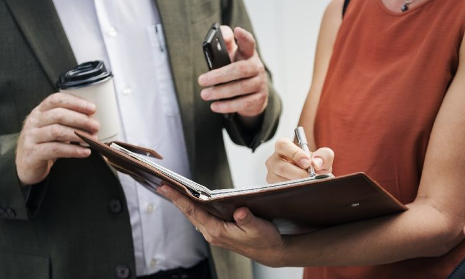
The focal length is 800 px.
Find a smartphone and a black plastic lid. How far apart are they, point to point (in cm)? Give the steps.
Smartphone: pixel (216, 53), depth: about 131.8 cm
Black plastic lid: pixel (84, 75), depth: about 121.9 cm
Gap across the image: about 20.4 cm
Depth gap = 131.8 - 121.9 = 9.9 cm
Distance = sqrt(gap across the image^2 + depth gap^2) = sqrt(20.4^2 + 9.9^2) = 22.7 cm
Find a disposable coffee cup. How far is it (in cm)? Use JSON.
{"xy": [95, 93], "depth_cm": 123.5}
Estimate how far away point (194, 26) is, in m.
1.479
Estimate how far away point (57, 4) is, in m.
1.394
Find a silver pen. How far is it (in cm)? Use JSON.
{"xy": [304, 147], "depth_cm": 118.9}
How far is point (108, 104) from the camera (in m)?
1.255
